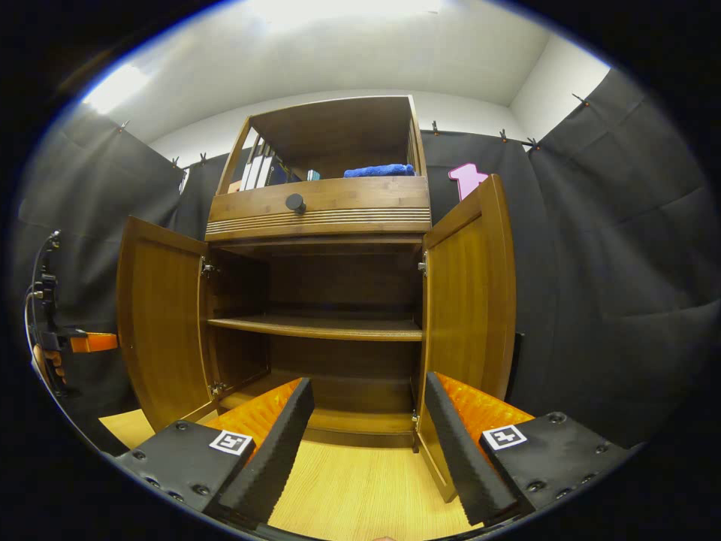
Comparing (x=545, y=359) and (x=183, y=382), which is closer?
(x=183, y=382)

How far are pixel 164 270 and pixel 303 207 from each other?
1.161 ft

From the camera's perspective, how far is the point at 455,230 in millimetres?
318

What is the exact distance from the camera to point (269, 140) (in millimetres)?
832

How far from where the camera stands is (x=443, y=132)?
3.575ft

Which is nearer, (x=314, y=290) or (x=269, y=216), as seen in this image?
(x=269, y=216)

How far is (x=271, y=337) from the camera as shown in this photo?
0.90 metres

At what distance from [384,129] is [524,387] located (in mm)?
1377

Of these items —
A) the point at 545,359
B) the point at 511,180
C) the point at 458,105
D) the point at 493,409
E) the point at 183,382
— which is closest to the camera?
the point at 493,409

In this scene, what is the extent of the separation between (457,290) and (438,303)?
96 millimetres

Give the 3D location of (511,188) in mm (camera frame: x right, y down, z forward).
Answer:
(735, -464, 949)

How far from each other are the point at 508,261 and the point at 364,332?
383 millimetres

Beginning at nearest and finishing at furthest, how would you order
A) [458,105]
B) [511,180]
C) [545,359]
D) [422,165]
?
[422,165] → [545,359] → [511,180] → [458,105]

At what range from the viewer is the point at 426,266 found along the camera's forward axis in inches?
18.41

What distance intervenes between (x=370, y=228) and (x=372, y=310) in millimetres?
438

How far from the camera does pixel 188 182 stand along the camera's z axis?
0.97 meters

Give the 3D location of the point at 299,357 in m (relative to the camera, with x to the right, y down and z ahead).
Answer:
(-0.247, 0.393, 0.883)

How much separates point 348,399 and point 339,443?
0.18 metres

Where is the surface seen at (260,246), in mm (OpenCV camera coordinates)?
(-253, -69, 571)

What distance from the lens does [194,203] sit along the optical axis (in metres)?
1.00

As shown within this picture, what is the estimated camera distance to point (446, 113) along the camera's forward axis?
146.6cm

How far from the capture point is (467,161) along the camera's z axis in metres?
1.01

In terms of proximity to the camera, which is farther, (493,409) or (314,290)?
(314,290)
